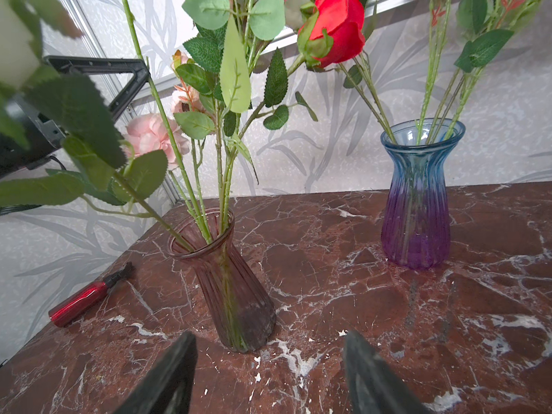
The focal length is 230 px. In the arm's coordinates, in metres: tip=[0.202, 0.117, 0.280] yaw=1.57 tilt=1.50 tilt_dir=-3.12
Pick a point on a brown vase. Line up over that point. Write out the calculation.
Brown vase: at (231, 286)
Going straight down, the gripper lands: below the picture
Gap right in the picture ~ -0.091 m
Gap up in the picture ~ 0.172 m
Picture right, in the arm's axes = (cos(yaw), sin(yaw)) = (cos(1.57), sin(1.57)) = (0.001, 1.000)
Picture up, in the arm's axes = (-sin(yaw), cos(yaw)) = (-1.000, 0.001)
Move = gap right * picture right + gap up * picture up = -0.091 * (0.001, 1.000) + 0.172 * (-1.000, 0.001) = (-0.172, -0.091) m
Goal = tip + move = (0.202, 0.117) + (-0.172, -0.091) = (0.030, 0.026) m
Distance to move = sqrt((-0.172)**2 + (-0.091)**2) = 0.195 m
Lined up to begin with (within 0.02 m)? 0.195 >= 0.02, so no
